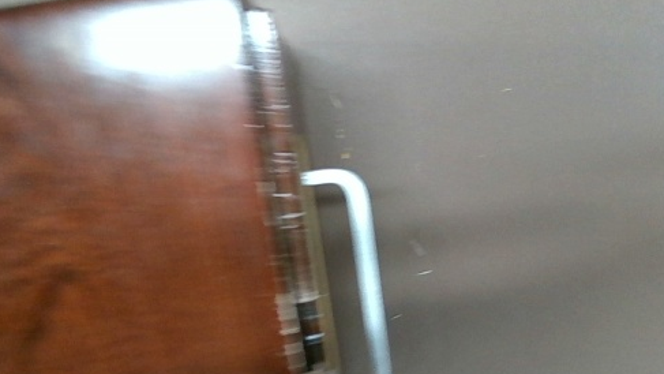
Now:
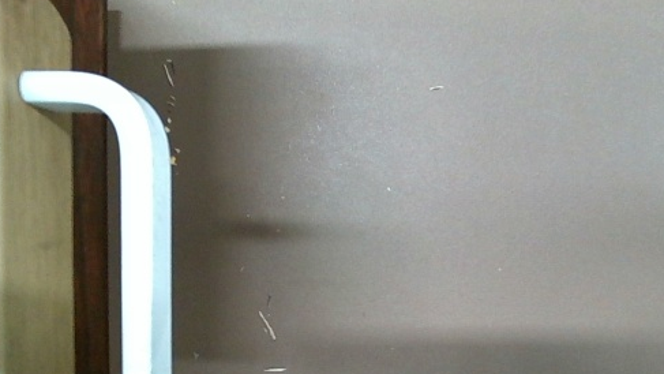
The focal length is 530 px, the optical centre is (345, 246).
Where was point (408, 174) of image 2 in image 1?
[491, 140]
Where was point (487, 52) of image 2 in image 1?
[531, 58]
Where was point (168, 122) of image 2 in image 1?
[336, 131]
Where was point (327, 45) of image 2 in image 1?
[432, 67]
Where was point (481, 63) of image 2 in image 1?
[528, 66]
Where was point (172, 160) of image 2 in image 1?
[342, 155]
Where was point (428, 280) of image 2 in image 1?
[509, 202]
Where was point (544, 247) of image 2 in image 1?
[574, 171]
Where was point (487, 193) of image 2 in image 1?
[538, 144]
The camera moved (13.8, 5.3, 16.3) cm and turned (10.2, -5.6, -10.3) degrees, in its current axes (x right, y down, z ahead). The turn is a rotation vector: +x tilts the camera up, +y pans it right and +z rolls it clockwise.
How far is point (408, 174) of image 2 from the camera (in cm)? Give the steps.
In image 1: (491, 140)
Lens distortion: small
Corrected for the turn = (491, 140) rotated by (-10.2, 5.6, 10.3) degrees = (554, 266)
Parallax in x = 554 - 408 = 146 px
Pixels from centre = 554 - 345 = 209 px
Depth = (focal length * move right - pixels from centre * move ahead) / parallax = (530 * 13.8 - 209 * 16.3) / 146 = (7314 - 3406.7) / 146 = 3907.3 / 146 = 26.8 cm
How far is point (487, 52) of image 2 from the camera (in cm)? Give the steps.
In image 1: (531, 58)
Lens distortion: small
Corrected for the turn = (531, 58) rotated by (-10.2, 5.6, 10.3) degrees = (605, 193)
Parallax in y = 193 - 52 = 141 px
Pixels from centre = 193 - 246 = -53 px
Depth = (focal length * move down - pixels from centre * move ahead) / parallax = (530 * 5.3 - (-53) * 16.3) / 141 = (2809 - (-863.9)) / 141 = 3672.9 / 141 = 26.0 cm
